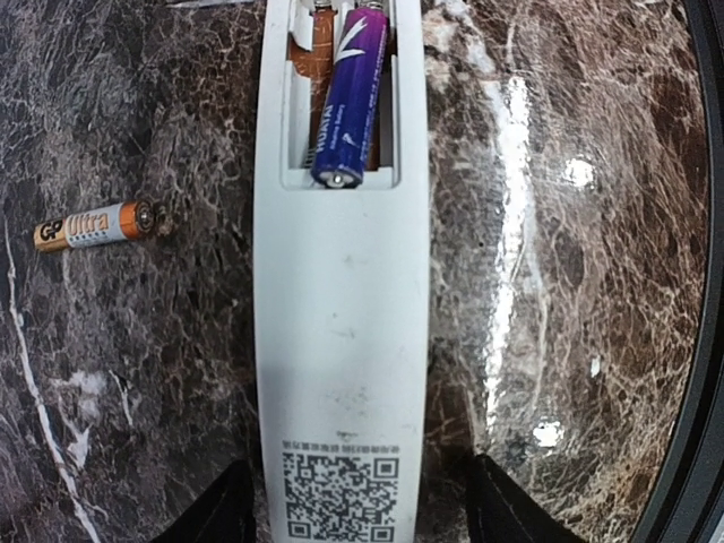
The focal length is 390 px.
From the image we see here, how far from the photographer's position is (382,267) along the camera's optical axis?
0.243 feet

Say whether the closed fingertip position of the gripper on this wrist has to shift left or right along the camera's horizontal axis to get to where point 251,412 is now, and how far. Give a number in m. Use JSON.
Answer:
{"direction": "left", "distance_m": 0.030}

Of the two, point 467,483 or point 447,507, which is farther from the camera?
point 447,507

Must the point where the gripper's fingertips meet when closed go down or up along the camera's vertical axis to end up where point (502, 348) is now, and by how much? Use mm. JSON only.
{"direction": "up", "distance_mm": 34}

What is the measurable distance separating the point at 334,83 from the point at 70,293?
102mm

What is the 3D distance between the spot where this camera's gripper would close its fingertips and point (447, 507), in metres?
0.030

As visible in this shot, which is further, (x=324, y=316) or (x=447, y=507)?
(x=447, y=507)

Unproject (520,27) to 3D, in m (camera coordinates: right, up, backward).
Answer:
(0.049, 0.071, -0.090)

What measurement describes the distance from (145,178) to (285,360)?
0.222 feet

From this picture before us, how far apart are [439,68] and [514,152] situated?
3.0cm

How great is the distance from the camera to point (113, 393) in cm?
10.2

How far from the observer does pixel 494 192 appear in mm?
93

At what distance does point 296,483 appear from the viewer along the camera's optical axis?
77mm

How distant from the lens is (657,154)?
0.089 m

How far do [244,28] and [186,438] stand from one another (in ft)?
0.398

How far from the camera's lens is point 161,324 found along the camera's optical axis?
0.327ft

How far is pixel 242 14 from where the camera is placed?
0.094 metres

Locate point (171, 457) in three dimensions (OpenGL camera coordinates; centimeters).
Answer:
(-5.6, -5.7, -10.2)

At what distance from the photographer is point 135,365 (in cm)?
10.1

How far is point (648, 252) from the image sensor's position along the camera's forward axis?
90mm

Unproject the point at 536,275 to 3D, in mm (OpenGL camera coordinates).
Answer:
(48, -1, -93)

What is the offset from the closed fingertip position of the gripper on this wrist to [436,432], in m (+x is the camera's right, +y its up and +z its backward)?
(0.020, 0.011, -0.004)

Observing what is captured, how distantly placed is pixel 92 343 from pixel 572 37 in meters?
0.175

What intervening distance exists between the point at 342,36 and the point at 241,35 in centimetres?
4.0

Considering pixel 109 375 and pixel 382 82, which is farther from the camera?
pixel 109 375
